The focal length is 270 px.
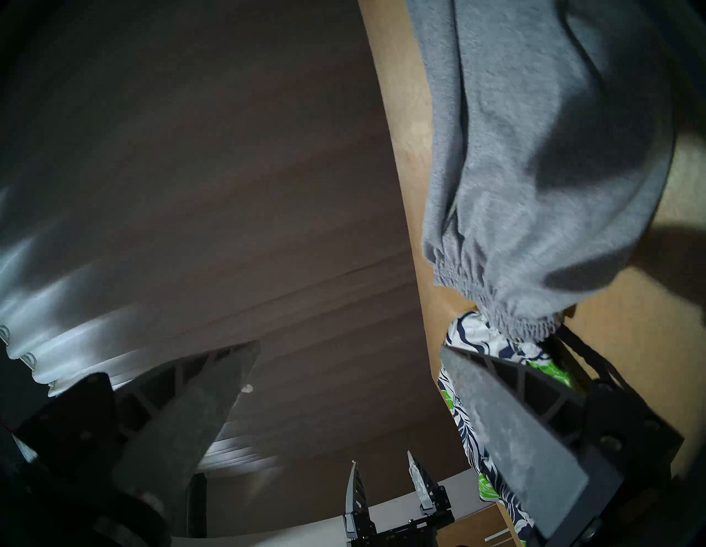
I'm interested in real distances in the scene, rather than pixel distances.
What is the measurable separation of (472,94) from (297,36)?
0.719 m

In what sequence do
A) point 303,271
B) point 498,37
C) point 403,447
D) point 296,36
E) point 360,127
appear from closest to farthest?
point 498,37 < point 296,36 < point 360,127 < point 303,271 < point 403,447

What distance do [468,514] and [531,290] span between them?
1.598m

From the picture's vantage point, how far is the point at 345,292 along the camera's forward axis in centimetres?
116.2

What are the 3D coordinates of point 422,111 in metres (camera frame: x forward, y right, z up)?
(0.239, 0.069, 0.151)

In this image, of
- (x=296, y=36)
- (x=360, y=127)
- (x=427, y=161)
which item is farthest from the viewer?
(x=360, y=127)

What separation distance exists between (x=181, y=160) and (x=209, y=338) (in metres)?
0.777

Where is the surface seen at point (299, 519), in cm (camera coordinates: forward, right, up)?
(189.4, -40.4, -204.3)

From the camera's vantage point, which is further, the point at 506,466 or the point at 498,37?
the point at 498,37

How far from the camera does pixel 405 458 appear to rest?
2045 mm

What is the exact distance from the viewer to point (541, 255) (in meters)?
0.112

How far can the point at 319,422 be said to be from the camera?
1827 mm

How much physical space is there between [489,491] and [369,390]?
1385mm

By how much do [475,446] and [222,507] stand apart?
111.97 inches

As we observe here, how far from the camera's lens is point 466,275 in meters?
0.204

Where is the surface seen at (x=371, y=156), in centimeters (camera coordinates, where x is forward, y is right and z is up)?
(84.8, 7.3, 37.1)

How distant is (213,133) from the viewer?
708 millimetres

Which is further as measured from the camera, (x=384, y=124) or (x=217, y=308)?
(x=217, y=308)

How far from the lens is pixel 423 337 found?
4.804 ft

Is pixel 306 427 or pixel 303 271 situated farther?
pixel 306 427

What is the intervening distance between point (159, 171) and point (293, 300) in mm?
673

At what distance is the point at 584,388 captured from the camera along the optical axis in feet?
0.506

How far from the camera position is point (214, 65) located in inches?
23.73
